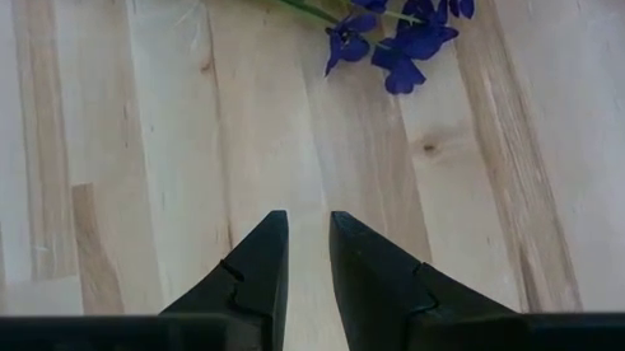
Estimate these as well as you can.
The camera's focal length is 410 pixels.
Operator: Can you tell if the surface at (x=455, y=17) is more than 10 centimetres away from the camera?
Robot: Yep.
Operator: distance from the surface at (x=309, y=65) to the surface at (x=5, y=20)? Report lengths in cm.
Robot: Around 18.1 centimetres.
Operator: Camera-to-surface at (x=542, y=308) range? Report lengths in cm.
Robot: Around 19.3 centimetres.
Operator: what is distance between the surface at (x=455, y=17) and the surface at (x=122, y=145)
Report lengths in cm.
Robot: Around 18.1 centimetres.
Operator: I want to know how far the surface at (x=574, y=57) is from the camera. Report lengths in cm.
Robot: Around 20.1 centimetres.
Operator: What's the straight distance from the surface at (x=574, y=57) over to the surface at (x=502, y=204)? Report lengths in cm.
Robot: Around 7.7 centimetres.
Operator: What distance separates the surface at (x=502, y=204) from the camera? Report lengths in cm.
Robot: Around 19.7 centimetres.
Operator: Estimate depth: the surface at (x=309, y=65). Report lengths in cm.
Robot: Around 20.8 centimetres.
